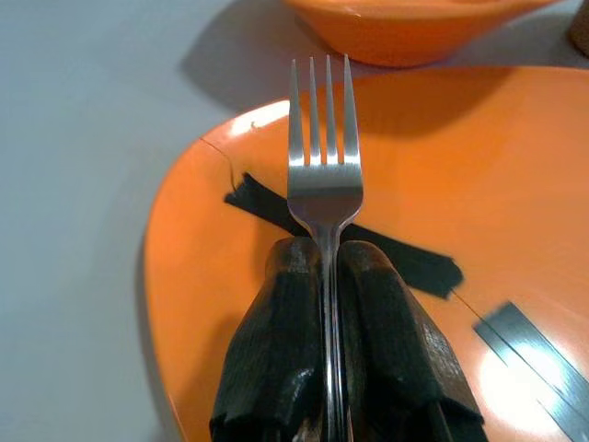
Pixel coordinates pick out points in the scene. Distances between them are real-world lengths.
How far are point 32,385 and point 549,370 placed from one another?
6.40 inches

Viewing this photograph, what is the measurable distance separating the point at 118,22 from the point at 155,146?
13.4 centimetres

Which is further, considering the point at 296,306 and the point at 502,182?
the point at 502,182

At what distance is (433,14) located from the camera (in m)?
0.13

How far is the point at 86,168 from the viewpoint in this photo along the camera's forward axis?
0.571ft

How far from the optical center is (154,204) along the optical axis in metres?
0.14

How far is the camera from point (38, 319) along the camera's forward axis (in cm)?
13.4

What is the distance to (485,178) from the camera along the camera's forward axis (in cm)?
15.3

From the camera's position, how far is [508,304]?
12.4 cm

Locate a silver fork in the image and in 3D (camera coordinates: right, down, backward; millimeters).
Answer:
[323,174], at (8, -15, -125)

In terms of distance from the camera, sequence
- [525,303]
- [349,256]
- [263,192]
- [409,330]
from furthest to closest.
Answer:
[263,192] → [525,303] → [349,256] → [409,330]

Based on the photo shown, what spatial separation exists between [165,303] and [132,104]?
5.08 inches

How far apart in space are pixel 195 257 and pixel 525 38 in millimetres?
218

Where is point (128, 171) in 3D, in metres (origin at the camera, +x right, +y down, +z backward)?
(-0.078, -0.022, -0.170)

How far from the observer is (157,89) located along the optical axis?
20.6 cm

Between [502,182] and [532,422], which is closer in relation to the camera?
[532,422]

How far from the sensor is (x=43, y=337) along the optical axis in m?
0.13

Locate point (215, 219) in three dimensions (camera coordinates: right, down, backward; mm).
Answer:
(-31, 0, -141)
